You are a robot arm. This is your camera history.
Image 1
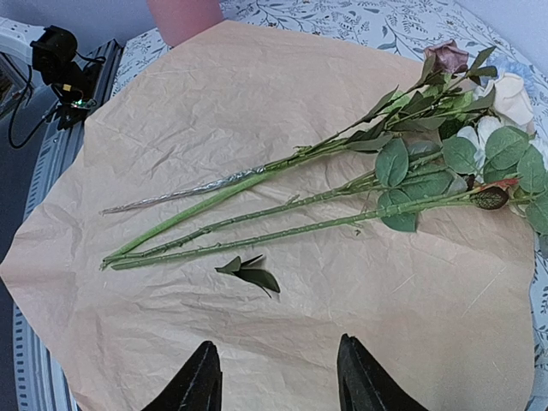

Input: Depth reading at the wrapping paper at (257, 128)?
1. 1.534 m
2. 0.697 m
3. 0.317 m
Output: 3
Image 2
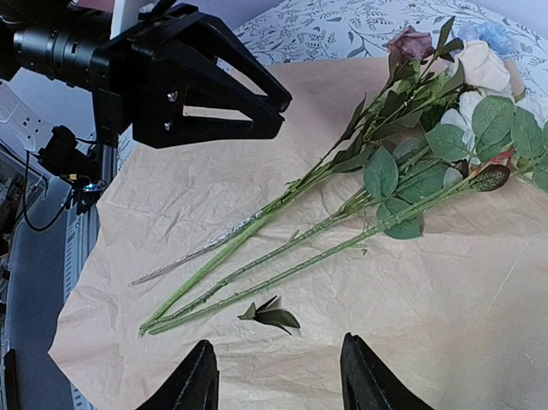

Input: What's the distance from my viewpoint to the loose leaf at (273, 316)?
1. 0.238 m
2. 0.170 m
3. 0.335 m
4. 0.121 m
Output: 1
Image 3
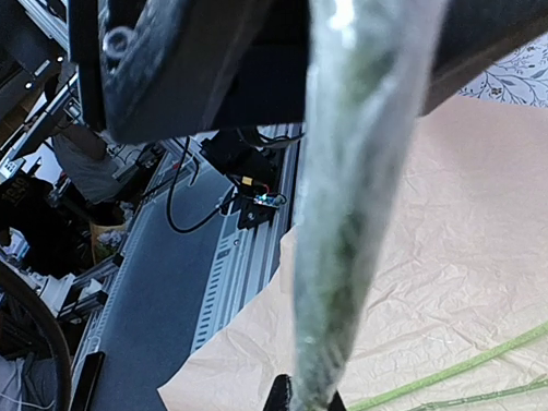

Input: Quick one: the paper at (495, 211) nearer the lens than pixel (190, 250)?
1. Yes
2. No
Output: 1
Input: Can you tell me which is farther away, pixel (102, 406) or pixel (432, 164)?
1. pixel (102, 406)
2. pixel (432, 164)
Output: 1
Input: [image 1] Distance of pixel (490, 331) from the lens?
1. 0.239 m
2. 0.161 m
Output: 2
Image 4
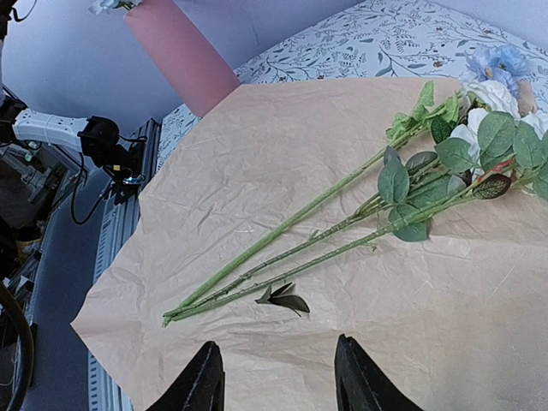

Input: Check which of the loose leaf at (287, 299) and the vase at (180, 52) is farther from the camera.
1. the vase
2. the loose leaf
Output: 1
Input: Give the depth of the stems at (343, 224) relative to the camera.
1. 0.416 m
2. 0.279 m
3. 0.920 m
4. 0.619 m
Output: 2
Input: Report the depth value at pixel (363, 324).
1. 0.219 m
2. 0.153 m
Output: 1
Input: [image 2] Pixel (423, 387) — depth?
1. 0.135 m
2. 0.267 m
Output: 1
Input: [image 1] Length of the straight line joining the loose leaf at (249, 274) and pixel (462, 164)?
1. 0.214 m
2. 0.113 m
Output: 1
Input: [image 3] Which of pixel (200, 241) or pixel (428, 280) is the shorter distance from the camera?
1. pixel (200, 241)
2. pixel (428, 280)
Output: 2
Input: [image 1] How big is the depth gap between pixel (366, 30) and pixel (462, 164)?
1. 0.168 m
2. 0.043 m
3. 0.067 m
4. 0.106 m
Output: 1
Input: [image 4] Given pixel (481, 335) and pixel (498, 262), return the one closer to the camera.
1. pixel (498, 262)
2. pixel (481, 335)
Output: 2
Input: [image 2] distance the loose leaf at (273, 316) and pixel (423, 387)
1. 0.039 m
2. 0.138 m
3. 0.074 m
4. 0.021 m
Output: 2
